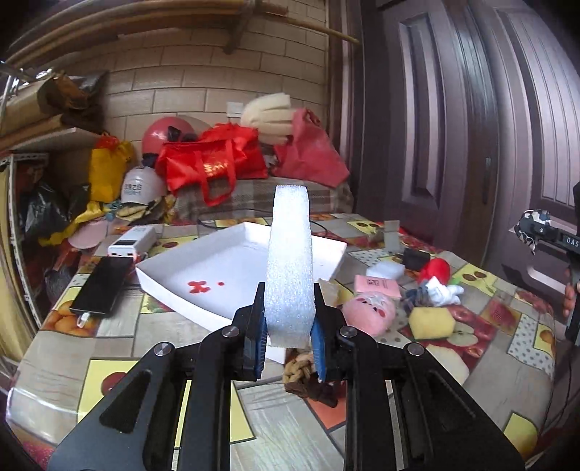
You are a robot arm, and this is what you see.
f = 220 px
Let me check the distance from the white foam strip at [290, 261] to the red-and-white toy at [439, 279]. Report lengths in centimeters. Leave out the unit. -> 32.1
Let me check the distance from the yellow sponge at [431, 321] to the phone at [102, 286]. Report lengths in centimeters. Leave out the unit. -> 46.1
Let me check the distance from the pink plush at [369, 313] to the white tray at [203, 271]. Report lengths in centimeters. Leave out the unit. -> 27.1
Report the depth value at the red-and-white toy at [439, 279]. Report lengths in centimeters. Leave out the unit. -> 30.0
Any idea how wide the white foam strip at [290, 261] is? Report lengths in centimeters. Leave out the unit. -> 2.1
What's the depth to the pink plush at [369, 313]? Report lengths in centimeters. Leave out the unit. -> 23.7
